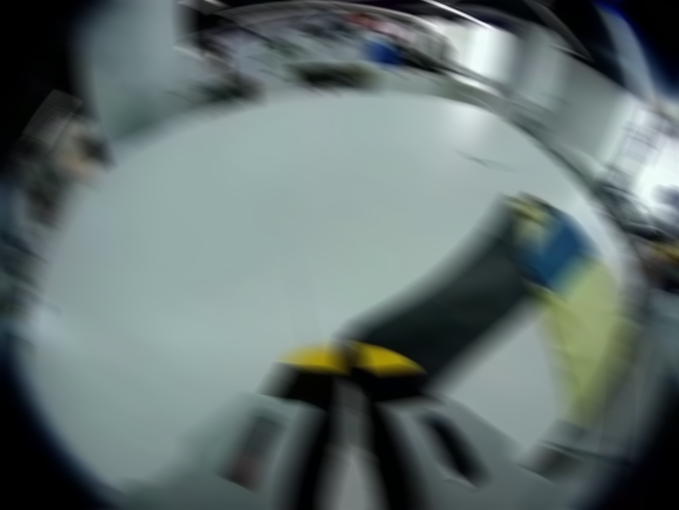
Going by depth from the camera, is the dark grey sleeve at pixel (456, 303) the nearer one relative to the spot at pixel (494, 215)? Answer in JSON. {"result": true}
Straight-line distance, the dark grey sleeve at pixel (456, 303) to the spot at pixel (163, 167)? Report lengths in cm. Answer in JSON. {"result_cm": 70.1}
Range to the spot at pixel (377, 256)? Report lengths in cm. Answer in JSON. {"result_cm": 28.1}
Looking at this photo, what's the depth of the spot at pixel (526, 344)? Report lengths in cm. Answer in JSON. {"result_cm": 20.7}
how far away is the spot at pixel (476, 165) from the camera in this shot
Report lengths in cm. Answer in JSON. {"result_cm": 46.1}
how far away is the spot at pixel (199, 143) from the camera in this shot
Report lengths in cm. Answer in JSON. {"result_cm": 47.9}
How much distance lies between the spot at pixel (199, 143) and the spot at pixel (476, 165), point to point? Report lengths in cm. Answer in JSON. {"result_cm": 73.9}
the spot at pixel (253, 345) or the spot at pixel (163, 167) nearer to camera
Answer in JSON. {"result": "spot at pixel (253, 345)"}
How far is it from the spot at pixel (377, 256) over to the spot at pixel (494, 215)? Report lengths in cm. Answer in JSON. {"result_cm": 25.6}
